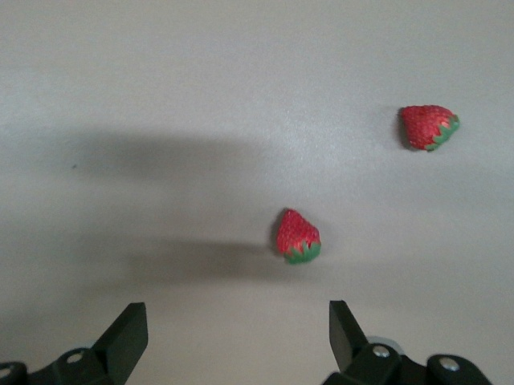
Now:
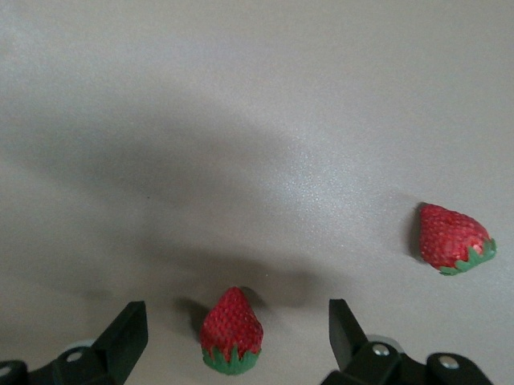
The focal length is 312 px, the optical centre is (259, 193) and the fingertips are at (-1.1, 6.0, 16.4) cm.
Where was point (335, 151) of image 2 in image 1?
[327, 93]
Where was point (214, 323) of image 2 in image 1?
[284, 235]
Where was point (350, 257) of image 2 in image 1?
[362, 164]
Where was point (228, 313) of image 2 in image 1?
[291, 225]
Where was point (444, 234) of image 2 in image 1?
[420, 123]
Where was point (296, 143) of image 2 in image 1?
[298, 96]
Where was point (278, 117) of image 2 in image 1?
[279, 82]
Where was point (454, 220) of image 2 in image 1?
[424, 111]
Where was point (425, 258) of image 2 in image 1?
[414, 145]
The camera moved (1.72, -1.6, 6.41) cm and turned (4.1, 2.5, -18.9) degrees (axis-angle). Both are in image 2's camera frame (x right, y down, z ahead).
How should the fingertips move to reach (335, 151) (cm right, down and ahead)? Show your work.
Same point in image 1: (327, 93)
Lens distortion: small
Without the rotation = (327, 93) rotated by (-4.1, -2.5, 18.9) degrees = (336, 142)
Shift in y = 142 - 151 = -9 px, too small to triangulate
Estimated depth ≈ 16.1 cm
Right of the camera = (x - centre x) * depth / focal length = (335 - 259) * 16.1 / 312 = 3.9 cm
Down from the camera = (y - centre y) * depth / focal length = (151 - 193) * 16.1 / 312 = -2.2 cm
Offset = (right, down, depth) - fingertips = (3.9, -2.2, 16.1) - (-1.1, 6.0, 16.4) = (5.0, -8.2, -0.3) cm
Between the fingers? no
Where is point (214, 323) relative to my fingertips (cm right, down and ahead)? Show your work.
Same point in image 1: (284, 235)
Lens distortion: small
Without the rotation = (284, 235) rotated by (-4.1, -2.5, 18.9) degrees = (252, 261)
Shift in y = 261 - 323 = -62 px
Pixels from centre = 261 - 193 = 68 px
Depth = (focal length * move down - pixels from centre * move ahead) / shift = (312 * (-1.6) - 68 * 6.41) / (-62) = (-499.2 - 435.88) / (-62) = -935.08 / (-62) = 15.1 cm
Right of the camera = (x - centre x) * depth / focal length = (214 - 259) * 15.1 / 312 = -2.2 cm
Down from the camera = (y - centre y) * depth / focal length = (323 - 193) * 15.1 / 312 = 6.3 cm
Offset = (right, down, depth) - fingertips = (-2.2, 6.3, 15.1) - (-1.1, 6.0, 16.4) = (-1.1, 0.3, -1.3) cm
Between the fingers? yes
